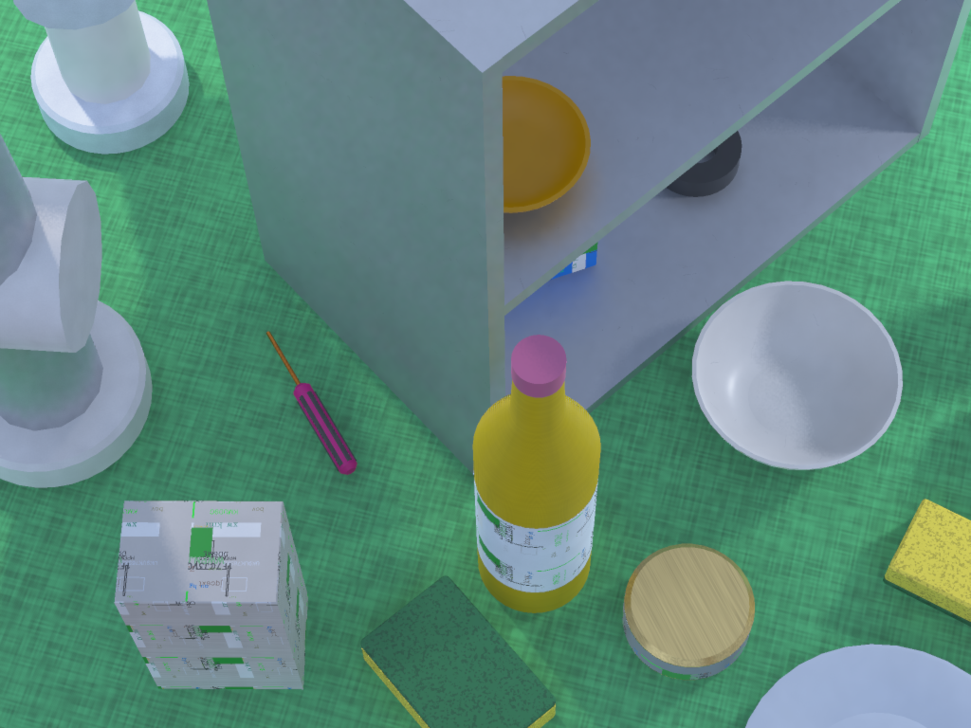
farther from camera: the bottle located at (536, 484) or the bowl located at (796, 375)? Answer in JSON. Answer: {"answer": "bowl"}
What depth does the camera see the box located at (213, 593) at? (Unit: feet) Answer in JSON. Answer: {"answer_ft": 4}
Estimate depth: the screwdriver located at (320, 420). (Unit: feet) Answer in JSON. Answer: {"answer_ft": 5}
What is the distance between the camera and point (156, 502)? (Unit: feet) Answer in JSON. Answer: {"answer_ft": 4}
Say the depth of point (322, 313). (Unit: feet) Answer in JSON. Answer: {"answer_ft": 5}
